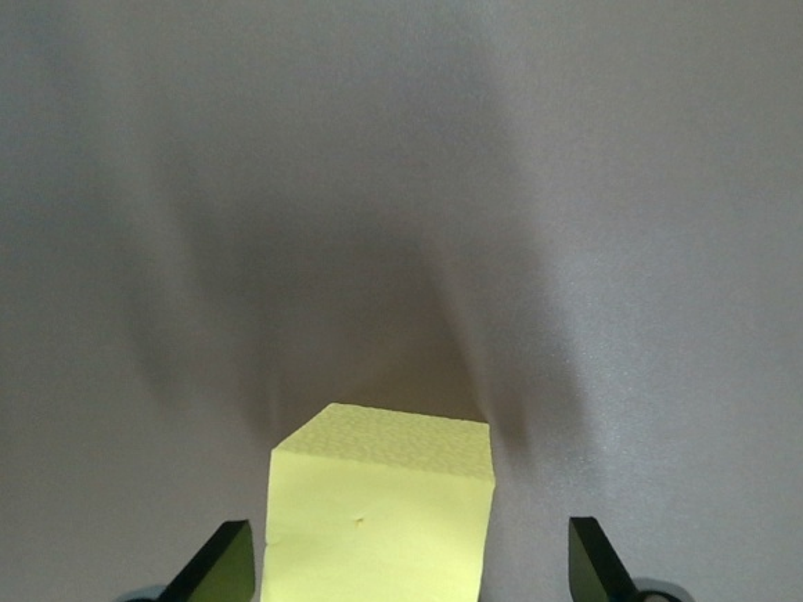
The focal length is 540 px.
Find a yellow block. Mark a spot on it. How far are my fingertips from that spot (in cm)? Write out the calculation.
Where the fingertips would meet: at (411, 529), depth ~ 16.4 cm
Yellow block: at (380, 494), depth ~ 13.8 cm
Forward = object depth - fingertip depth = 13.8 - 16.4 = -2.6 cm
Right of the fingertips ~ -0.6 cm
Down from the fingertips ~ -1.8 cm
Total distance = sqrt(forward**2 + right**2 + down**2) = sqrt((-2.6)**2 + (-0.6)**2 + (-1.8)**2) = 3.2 cm
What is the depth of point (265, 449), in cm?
20.3
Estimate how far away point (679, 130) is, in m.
0.183
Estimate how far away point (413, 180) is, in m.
0.191
